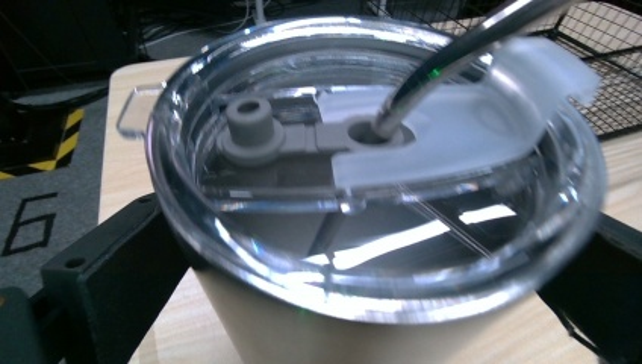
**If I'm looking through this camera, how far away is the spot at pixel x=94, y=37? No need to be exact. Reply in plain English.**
The range from the camera to the spot at pixel x=94, y=37 is 5 ft.

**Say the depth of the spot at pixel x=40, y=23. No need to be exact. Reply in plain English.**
From where the picture was taken, the spot at pixel x=40, y=23 is about 4 ft away.

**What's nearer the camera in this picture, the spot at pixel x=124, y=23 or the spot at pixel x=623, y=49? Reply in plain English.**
From the camera's viewpoint, the closer of the spot at pixel x=124, y=23 and the spot at pixel x=623, y=49 is the spot at pixel x=623, y=49.

